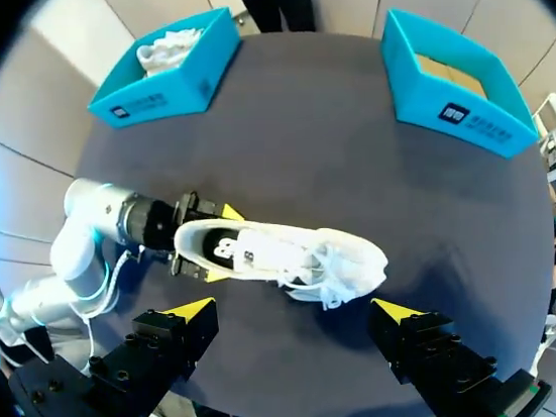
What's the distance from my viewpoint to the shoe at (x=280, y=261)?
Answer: 25.8 centimeters
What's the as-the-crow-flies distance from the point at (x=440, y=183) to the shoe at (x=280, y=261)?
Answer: 33.1 centimeters
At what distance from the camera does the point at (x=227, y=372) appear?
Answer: 29.8 centimeters
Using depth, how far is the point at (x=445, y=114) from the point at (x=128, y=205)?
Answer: 56.7 centimeters
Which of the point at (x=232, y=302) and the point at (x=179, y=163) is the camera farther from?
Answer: The point at (x=179, y=163)
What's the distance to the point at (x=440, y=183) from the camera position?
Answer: 31.5 centimeters
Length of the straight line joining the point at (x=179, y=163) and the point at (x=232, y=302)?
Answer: 29.7 centimeters
